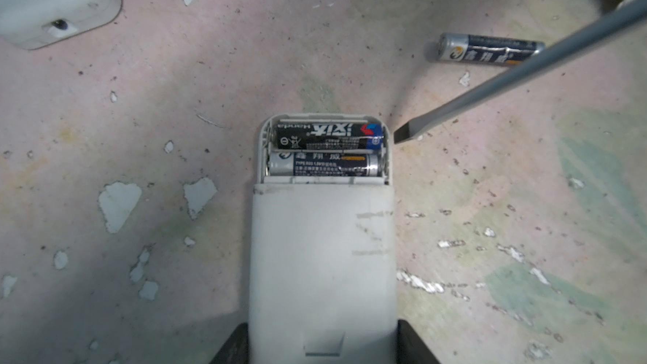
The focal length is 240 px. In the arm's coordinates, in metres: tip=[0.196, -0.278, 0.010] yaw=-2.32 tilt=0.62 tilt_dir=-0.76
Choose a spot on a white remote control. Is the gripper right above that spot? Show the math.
White remote control: pixel (321, 254)
Going straight down, the gripper lands at: (318, 333)
Offset right in the picture ≈ 0.001 m
Offset up in the picture ≈ 0.028 m
Picture right, in the arm's axes = (cos(yaw), sin(yaw)) = (cos(-2.32), sin(-2.32)) = (-0.681, -0.732)
Picture up, in the arm's axes = (-sin(yaw), cos(yaw)) = (0.732, -0.681)
Move = offset right · picture right + offset up · picture up = 0.001 · (-0.681, -0.732) + 0.028 · (0.732, -0.681) = (0.020, -0.020) m
Goal = tip + move = (0.196, -0.278) + (0.020, -0.020) = (0.216, -0.298) m
Distance to move = √(0.020² + (-0.020)²) = 0.028 m
Lined up (within 0.02 m)? 0.028 ≥ 0.02, so no
